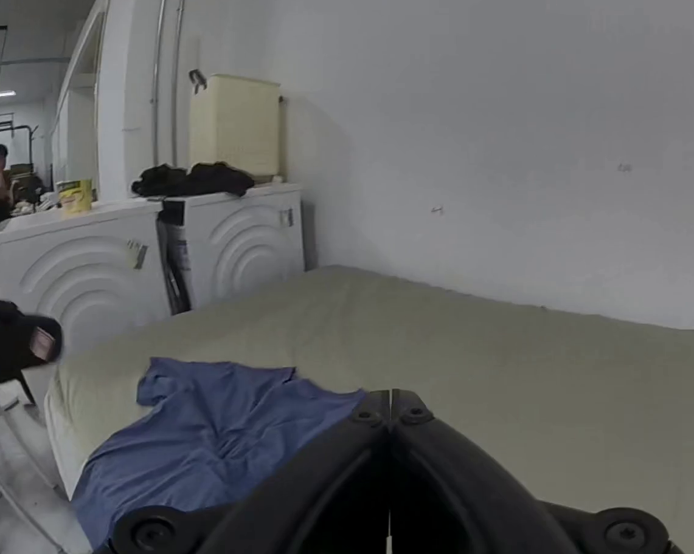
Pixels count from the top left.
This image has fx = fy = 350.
Operator: Work out which of the spot at pixel (126, 93) and the spot at pixel (577, 307) is closer to the camera. Use a full sentence.
Robot: From the camera's viewpoint, the closer of the spot at pixel (126, 93) and the spot at pixel (577, 307) is the spot at pixel (577, 307).
Operator: Work out which of the spot at pixel (414, 256) and the spot at pixel (430, 133) is closer to the camera. Use a full sentence.
Robot: From the camera's viewpoint, the closer of the spot at pixel (414, 256) and the spot at pixel (430, 133) is the spot at pixel (430, 133).
Operator: Distance from the spot at pixel (456, 114) to the spot at pixel (126, 93)? Use a full sentence.
Robot: The spot at pixel (456, 114) lies at a distance from the spot at pixel (126, 93) of about 170.8 centimeters.
Operator: Please tell me the depth of the spot at pixel (422, 287) as seen from the camera. Use a full sentence.
Robot: From the viewpoint of this photo, the spot at pixel (422, 287) is 118.9 centimeters away.
Operator: How far off is the spot at pixel (456, 114) from whoever took this picture? Use a full sentence.
Robot: Measured from the camera, the spot at pixel (456, 114) is 107.7 centimeters away.
Operator: Compute the depth of the spot at pixel (474, 246) in camera coordinates. Use a full sentence.
Robot: The image puts the spot at pixel (474, 246) at a depth of 116.6 centimeters.
Operator: Distance from the spot at pixel (422, 287) to the spot at pixel (474, 246)? Use a full sentence.
Robot: From the spot at pixel (474, 246) to the spot at pixel (422, 287) it is 23.8 centimeters.
